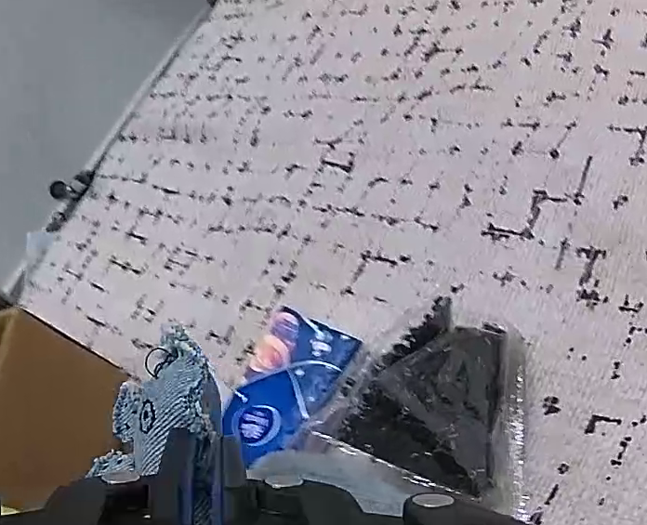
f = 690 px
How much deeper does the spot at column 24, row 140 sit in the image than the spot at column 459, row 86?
103.7cm.
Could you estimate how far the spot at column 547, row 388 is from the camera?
23.9cm.
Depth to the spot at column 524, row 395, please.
24.2cm.
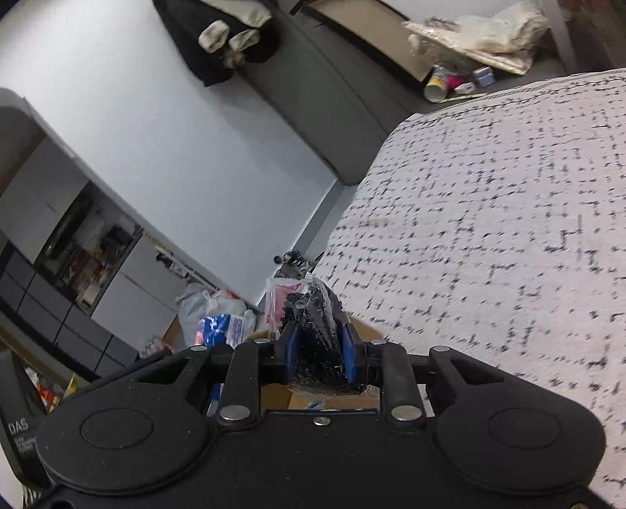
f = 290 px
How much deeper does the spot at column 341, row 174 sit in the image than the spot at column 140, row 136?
66.9cm.
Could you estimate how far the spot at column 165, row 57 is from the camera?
104.5cm.
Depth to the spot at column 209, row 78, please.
112.6cm.
